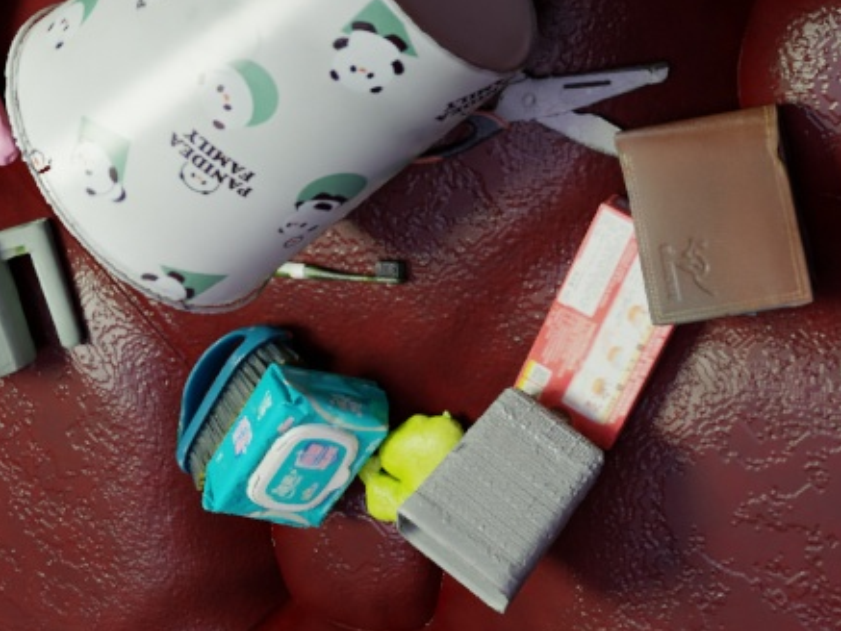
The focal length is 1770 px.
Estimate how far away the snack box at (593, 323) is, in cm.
113.2
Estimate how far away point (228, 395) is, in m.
1.255
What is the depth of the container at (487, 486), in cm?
114.7
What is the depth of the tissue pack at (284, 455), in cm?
123.9
